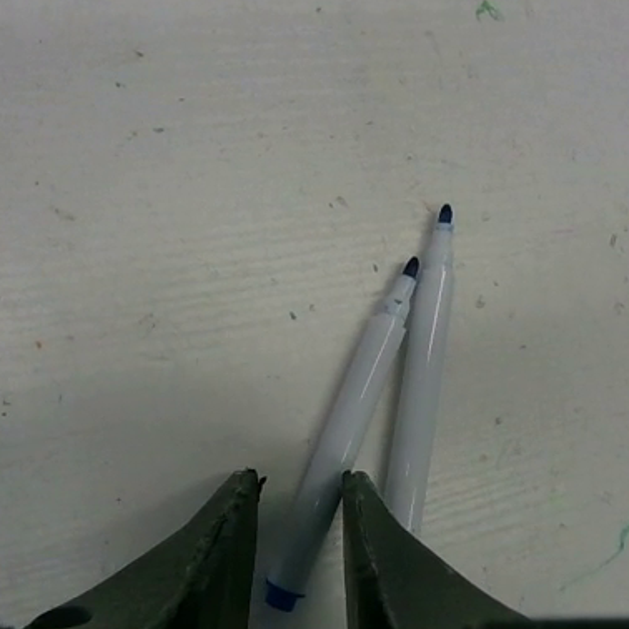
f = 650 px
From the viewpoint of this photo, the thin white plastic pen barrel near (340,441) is 15.6 centimeters away.
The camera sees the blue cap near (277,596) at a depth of 15.0 centimeters.
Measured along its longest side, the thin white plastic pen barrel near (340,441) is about 8.9 centimeters.
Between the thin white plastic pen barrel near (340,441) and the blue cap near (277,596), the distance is 3.9 centimeters.
